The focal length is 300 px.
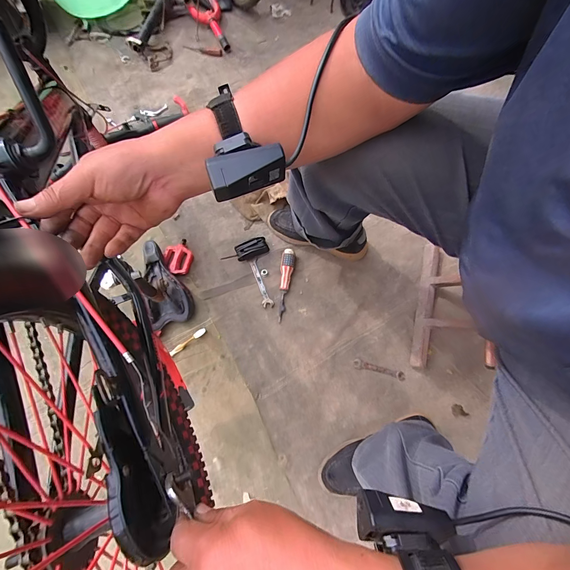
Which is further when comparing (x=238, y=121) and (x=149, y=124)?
(x=149, y=124)

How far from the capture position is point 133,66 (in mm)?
1027

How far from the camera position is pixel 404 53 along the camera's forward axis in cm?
22.8

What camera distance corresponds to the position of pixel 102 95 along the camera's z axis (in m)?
1.027

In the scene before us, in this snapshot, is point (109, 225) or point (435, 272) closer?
point (109, 225)

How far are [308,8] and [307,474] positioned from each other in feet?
4.698

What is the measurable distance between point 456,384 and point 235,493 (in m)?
0.556

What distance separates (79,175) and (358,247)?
623mm

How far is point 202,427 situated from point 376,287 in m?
0.539

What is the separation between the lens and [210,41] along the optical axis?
1.035 m

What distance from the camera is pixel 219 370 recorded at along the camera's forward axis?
2.332 feet

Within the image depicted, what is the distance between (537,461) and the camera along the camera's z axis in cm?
27.8

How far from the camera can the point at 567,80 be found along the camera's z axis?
15.9 centimetres

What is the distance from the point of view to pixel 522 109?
0.189m

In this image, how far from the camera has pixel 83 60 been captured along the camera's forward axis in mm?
1051

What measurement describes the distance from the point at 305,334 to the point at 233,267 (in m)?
0.258

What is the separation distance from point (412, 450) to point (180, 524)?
0.420 metres

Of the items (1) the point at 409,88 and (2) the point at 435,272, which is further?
(2) the point at 435,272

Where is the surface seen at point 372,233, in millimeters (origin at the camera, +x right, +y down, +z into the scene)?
(237, -139, 808)

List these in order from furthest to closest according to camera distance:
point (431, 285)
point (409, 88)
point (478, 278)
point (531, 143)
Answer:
point (431, 285), point (478, 278), point (409, 88), point (531, 143)

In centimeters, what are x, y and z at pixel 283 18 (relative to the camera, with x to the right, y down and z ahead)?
(-0.4, -92.9, 104.1)

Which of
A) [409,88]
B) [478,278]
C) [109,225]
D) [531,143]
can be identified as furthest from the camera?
[109,225]

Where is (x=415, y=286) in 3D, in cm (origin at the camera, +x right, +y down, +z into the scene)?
(33.9, 0.3, 77.6)
